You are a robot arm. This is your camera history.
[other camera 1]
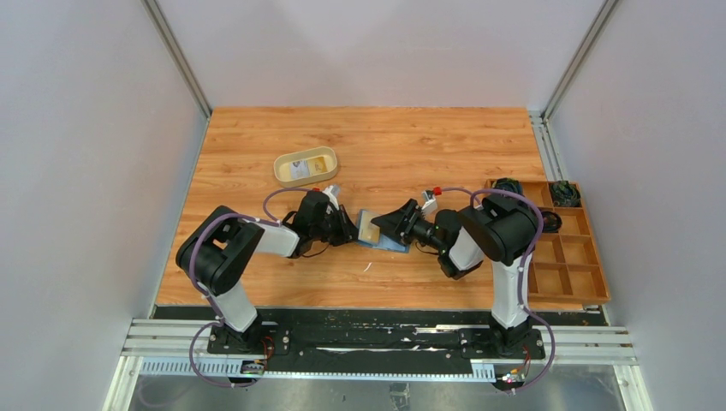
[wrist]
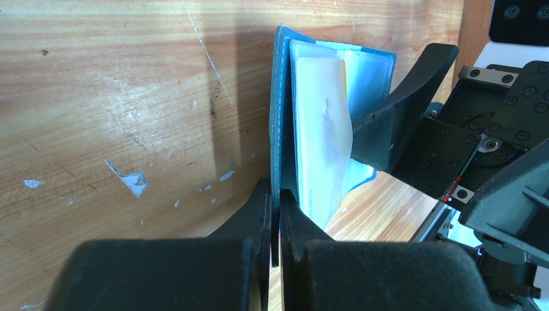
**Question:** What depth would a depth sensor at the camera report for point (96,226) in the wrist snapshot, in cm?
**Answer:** Somewhere near 9.7 centimetres.

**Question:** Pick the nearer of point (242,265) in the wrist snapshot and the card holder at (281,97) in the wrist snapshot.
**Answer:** It looks like point (242,265) in the wrist snapshot is nearer.

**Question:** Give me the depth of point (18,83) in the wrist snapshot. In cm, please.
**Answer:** Roughly 7.5 centimetres.

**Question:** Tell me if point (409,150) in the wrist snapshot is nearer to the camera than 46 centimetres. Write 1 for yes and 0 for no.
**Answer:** 1

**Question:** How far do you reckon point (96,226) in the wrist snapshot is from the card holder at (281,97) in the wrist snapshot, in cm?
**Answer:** Around 8.0 centimetres.

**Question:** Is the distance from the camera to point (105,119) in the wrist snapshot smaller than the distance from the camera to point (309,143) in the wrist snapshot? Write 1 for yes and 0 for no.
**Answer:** 1

